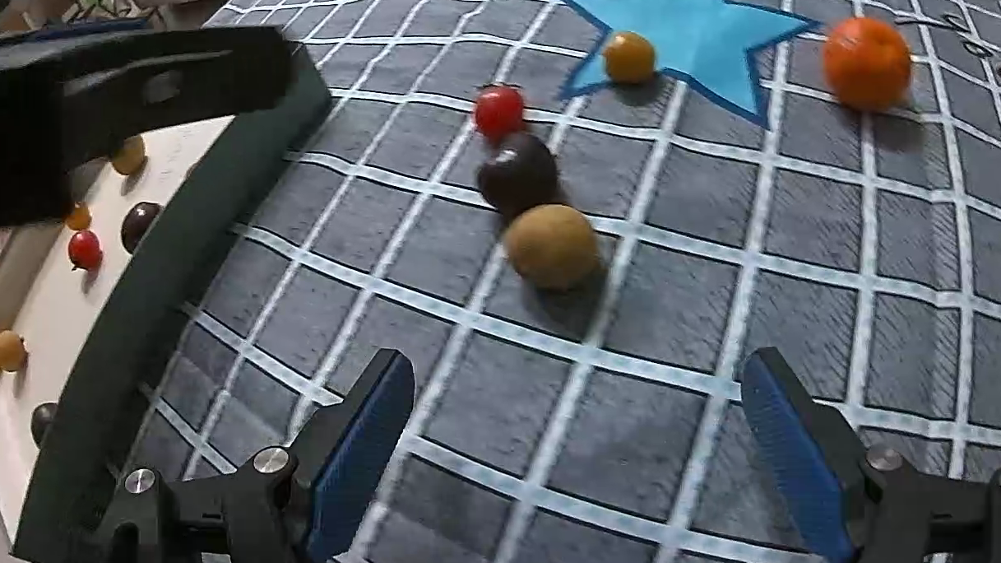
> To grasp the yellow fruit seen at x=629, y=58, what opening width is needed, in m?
about 0.021 m
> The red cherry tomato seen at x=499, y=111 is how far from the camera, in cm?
about 18.6 cm
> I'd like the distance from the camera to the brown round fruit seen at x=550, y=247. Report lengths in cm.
about 14.1 cm
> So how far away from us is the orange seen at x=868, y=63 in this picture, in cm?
about 16.2 cm
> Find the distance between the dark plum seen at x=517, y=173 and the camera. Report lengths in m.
about 0.160 m
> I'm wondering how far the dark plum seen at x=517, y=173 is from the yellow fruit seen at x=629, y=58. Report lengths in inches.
about 2.9 in
